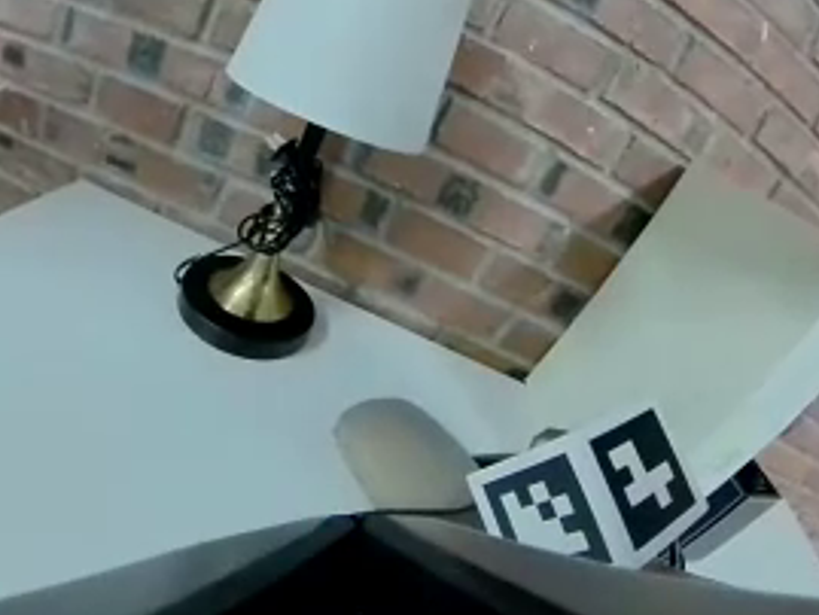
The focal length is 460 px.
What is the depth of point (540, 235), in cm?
48.5
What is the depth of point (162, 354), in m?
0.351
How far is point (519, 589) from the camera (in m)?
0.071
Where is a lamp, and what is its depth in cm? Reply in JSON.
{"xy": [357, 25], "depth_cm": 25.6}
